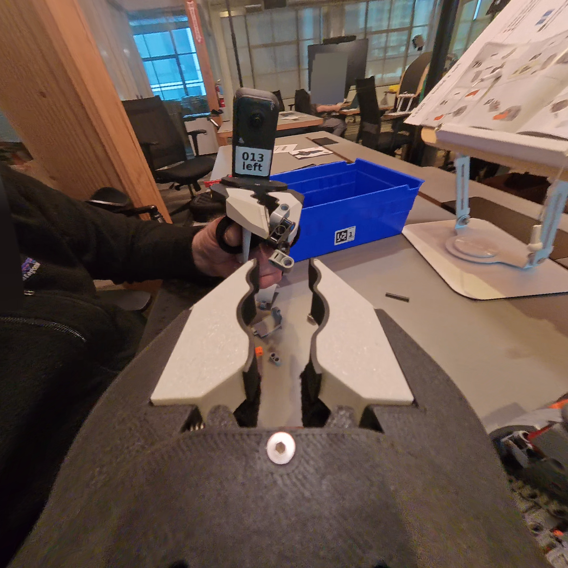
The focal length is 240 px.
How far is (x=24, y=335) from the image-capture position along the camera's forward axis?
20.3 centimetres

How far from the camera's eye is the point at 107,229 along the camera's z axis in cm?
38.2

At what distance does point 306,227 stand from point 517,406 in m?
0.323

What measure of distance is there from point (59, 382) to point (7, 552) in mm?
115

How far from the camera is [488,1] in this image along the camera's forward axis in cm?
480.8

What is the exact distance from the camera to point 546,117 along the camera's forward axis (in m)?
0.250

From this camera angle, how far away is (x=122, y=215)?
41.4 cm

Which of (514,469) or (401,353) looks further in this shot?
(514,469)

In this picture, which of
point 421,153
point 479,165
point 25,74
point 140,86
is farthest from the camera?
point 140,86

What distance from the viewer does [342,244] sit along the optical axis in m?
0.445

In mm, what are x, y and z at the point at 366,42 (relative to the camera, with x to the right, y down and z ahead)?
(1647, -4817, 4747)

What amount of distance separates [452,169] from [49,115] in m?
3.323

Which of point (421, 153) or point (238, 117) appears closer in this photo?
point (238, 117)

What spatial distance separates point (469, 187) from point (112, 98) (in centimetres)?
91.1

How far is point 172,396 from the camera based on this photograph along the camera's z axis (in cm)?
6.3

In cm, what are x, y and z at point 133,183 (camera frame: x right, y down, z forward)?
(-38.1, -25.4, 60.3)

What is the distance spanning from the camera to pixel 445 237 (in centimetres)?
44.4
